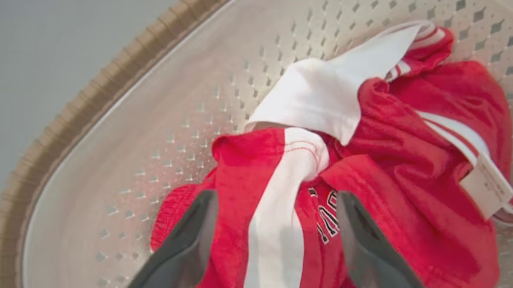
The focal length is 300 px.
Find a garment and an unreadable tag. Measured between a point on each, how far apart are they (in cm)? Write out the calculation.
Garment: at (398, 149), depth: about 17.6 cm
Unreadable tag: at (484, 183), depth: about 16.2 cm
Offset across the image: about 4.7 cm
Depth offset = 17.6 - 16.2 = 1.4 cm
Total distance = sqrt(offset across the image^2 + depth offset^2) = sqrt(4.7^2 + 1.4^2) = 4.9 cm
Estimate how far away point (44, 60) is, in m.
0.306
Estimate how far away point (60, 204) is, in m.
0.124
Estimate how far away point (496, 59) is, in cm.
18.2
